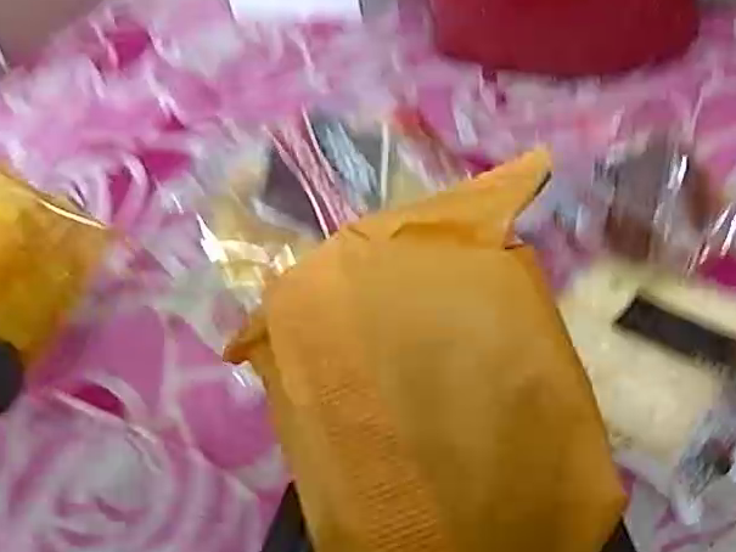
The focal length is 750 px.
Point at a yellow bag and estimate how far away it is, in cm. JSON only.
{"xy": [431, 407], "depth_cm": 10.2}
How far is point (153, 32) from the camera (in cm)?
41.7
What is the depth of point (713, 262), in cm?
22.8
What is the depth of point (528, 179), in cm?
12.6
